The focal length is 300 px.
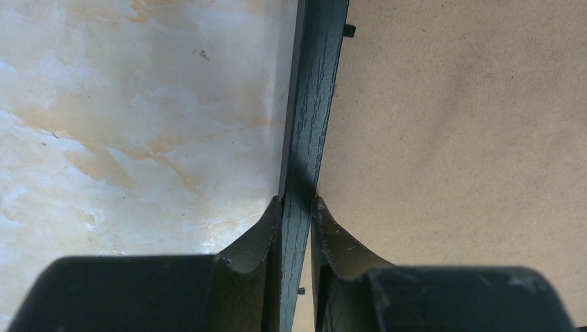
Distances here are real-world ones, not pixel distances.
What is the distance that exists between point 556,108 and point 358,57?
112 millimetres

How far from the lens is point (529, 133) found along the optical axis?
0.155m

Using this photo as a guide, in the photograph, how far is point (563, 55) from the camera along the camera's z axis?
137 mm

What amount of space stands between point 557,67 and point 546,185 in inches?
2.94

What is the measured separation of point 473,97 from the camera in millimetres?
140

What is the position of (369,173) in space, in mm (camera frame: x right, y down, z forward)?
(36, 4, 153)

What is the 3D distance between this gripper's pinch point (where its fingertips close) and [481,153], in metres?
0.101

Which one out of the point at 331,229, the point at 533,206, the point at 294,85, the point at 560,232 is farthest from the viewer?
the point at 560,232

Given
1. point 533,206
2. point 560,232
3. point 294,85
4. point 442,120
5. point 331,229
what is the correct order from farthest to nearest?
point 560,232, point 533,206, point 442,120, point 294,85, point 331,229

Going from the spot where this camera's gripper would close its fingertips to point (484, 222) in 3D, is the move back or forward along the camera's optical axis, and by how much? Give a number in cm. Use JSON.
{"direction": "forward", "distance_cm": 3.6}

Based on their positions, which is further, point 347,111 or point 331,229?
point 347,111

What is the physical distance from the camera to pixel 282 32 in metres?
0.118

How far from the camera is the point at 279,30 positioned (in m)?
0.117

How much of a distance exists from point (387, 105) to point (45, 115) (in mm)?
142

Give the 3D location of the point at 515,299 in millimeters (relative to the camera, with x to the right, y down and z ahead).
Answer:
(23, 14, 31)

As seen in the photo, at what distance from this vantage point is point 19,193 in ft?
0.427

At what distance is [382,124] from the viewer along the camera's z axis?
0.140m

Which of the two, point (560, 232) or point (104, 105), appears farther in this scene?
point (560, 232)

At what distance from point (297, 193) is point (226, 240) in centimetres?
5.4

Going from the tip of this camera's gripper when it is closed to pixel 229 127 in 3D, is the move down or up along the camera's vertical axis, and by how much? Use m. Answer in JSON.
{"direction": "up", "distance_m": 0.036}

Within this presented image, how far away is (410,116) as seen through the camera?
0.140 meters

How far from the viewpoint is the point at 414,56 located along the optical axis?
12.5cm

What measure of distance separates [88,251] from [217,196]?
0.239ft

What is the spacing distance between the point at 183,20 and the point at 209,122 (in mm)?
41

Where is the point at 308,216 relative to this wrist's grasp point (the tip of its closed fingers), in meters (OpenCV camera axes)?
(0.005, 0.006, 0.002)

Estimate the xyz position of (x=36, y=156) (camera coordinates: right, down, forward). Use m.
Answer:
(-0.110, -0.004, 0.124)
